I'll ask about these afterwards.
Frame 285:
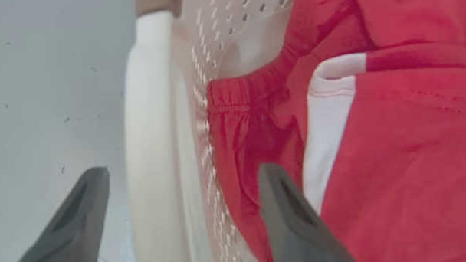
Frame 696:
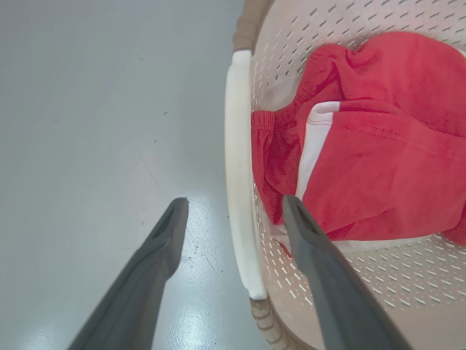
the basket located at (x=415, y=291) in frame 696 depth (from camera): 7.4 inches
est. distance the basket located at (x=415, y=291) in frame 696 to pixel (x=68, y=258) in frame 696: 13.4 inches
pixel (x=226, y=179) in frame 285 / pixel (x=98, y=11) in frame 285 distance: 5.0 inches
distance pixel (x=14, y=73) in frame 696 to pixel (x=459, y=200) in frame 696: 17.4 inches
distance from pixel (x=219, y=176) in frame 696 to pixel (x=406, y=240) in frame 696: 7.9 inches
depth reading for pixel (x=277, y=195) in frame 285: 3.5 inches
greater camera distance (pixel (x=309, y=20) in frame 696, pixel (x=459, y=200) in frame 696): pixel (x=459, y=200) in frame 696
